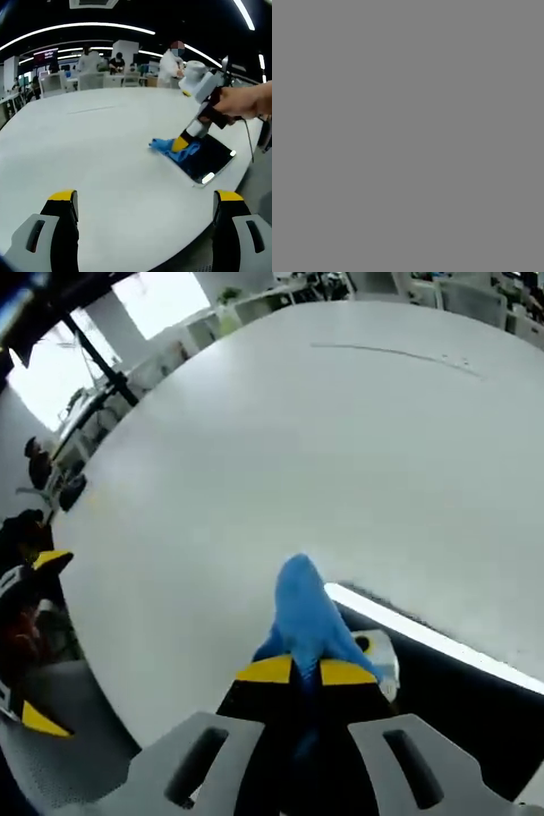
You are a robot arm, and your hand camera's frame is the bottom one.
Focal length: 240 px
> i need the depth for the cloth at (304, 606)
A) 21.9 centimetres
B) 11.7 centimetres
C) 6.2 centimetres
B) 11.7 centimetres
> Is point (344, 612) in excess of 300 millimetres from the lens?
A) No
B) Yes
A) No
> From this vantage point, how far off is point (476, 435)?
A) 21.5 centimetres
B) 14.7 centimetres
B) 14.7 centimetres
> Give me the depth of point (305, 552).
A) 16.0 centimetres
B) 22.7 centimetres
A) 16.0 centimetres
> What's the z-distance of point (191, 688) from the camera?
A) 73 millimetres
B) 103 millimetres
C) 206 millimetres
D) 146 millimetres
D) 146 millimetres
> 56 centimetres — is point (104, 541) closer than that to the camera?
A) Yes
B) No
A) Yes
